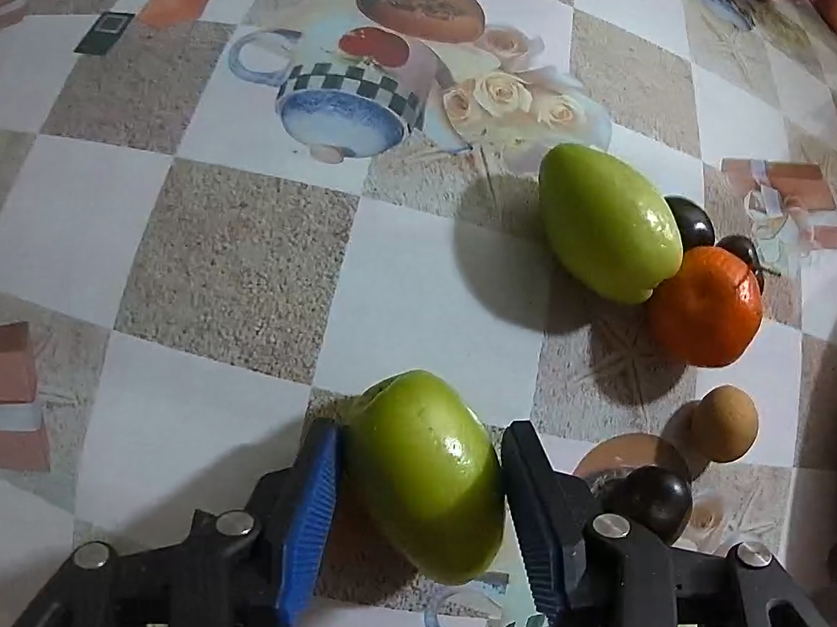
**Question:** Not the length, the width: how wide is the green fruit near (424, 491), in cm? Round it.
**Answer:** 3

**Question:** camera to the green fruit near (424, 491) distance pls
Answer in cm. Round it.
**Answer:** 10

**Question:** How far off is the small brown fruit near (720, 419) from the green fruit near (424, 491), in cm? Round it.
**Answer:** 10

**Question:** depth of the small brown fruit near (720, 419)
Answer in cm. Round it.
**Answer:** 14

